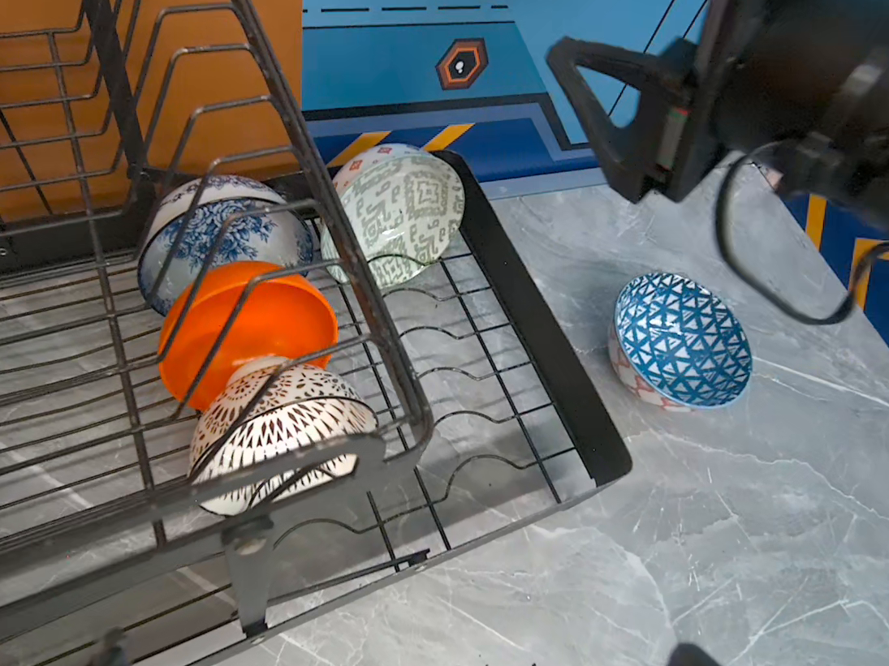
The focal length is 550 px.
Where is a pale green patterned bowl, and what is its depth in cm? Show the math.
Pixel: (403, 214)
Edge pixels: (380, 146), (433, 264)
Apparent size = sqrt((433 - 380)^2 + (264 - 146)^2) = 129 px
Actual size ≈ 9.4 cm
Depth = focal length * actual size / apparent size = 550 * 9.4 / 129 = 40.1 cm
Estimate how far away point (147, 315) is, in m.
0.420
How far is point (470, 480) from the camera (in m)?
0.409
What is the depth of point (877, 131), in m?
0.168
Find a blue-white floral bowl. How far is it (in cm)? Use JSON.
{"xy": [224, 230], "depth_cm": 32.6}
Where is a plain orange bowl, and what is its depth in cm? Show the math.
Pixel: (246, 332)
Edge pixels: (159, 365), (315, 287)
Apparent size = sqrt((315 - 159)^2 + (365 - 287)^2) = 174 px
Actual size ≈ 10.2 cm
Depth = focal length * actual size / apparent size = 550 * 10.2 / 174 = 32.2 cm
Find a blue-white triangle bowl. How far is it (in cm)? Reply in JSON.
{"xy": [680, 340], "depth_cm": 48.2}
